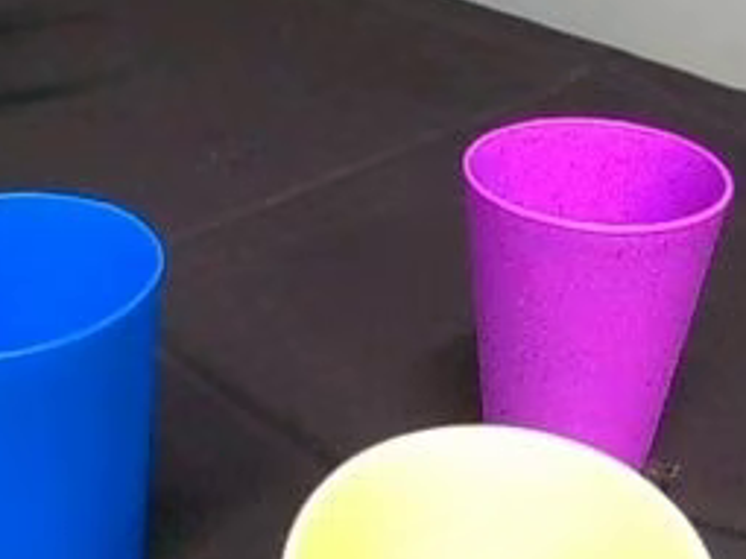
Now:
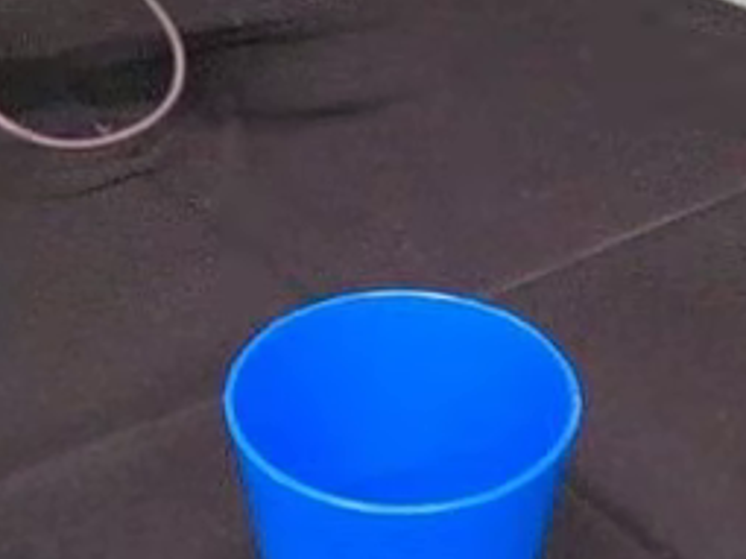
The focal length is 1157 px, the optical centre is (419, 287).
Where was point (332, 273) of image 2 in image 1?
hidden
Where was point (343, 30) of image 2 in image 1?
[46, 22]
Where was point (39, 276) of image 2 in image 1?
out of view
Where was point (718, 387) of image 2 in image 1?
[379, 307]
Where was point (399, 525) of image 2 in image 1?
out of view
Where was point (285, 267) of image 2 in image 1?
out of view
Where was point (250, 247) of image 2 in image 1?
out of view
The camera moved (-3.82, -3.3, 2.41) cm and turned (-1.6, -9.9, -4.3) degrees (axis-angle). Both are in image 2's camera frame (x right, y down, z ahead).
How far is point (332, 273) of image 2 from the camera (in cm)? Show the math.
Same point in image 1: hidden, so can't triangulate
Depth ≈ 39.3 cm
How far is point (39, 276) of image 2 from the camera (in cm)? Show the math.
Same point in image 1: out of view, so can't triangulate
Depth ≈ 38.6 cm
